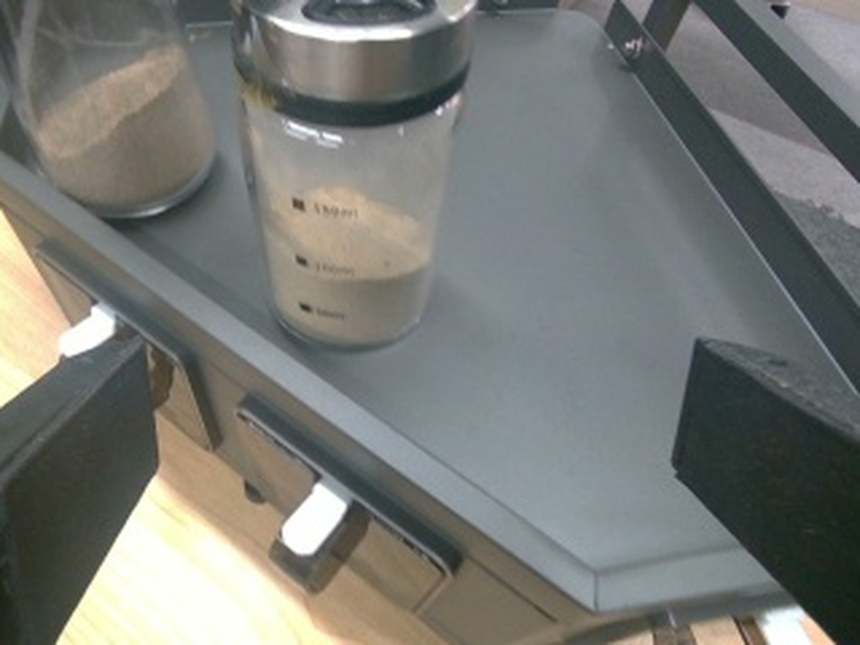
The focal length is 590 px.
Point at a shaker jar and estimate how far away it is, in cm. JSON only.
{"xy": [350, 65], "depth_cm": 11.5}
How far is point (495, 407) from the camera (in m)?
0.179
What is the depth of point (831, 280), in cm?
19.1
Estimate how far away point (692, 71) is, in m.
1.675
